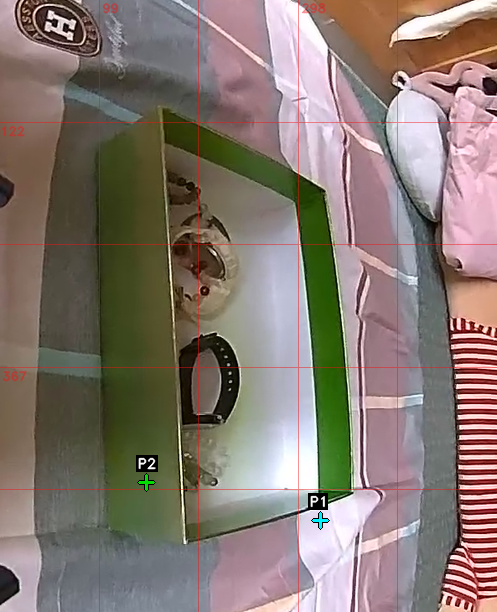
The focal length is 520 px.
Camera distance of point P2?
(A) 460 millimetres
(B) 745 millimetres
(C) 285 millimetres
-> C
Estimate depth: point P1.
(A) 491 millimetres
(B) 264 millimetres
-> A
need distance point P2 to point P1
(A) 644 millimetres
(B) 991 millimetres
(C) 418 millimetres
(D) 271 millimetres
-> D
